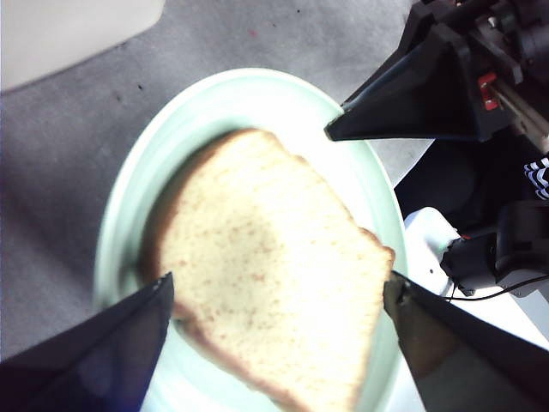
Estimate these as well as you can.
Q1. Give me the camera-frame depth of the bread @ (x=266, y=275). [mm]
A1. Approx. 164 mm

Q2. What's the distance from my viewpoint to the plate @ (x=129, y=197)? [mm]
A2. Approx. 141 mm

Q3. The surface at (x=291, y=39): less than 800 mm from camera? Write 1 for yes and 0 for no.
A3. 1

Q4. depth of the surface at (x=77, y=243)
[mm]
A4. Approx. 304 mm

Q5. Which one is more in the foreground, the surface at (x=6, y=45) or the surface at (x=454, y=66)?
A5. The surface at (x=454, y=66)

